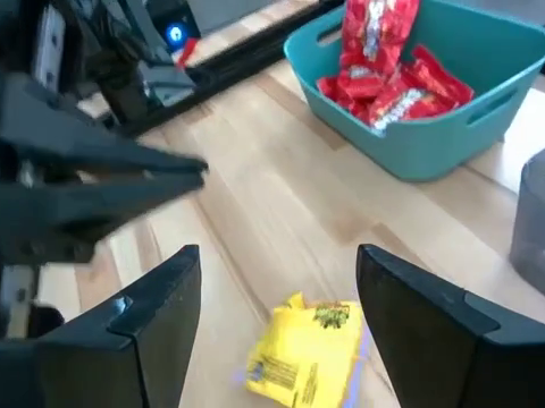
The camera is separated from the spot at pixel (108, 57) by 40.1cm.
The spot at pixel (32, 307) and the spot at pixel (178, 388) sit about 11.5cm from each other.
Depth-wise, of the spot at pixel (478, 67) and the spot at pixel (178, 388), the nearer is the spot at pixel (178, 388).
